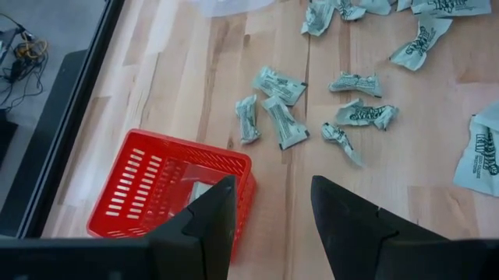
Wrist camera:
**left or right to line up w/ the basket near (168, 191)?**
left

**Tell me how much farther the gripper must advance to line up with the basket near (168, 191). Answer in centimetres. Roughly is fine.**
16

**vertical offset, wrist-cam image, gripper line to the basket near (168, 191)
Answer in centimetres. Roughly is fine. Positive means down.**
10

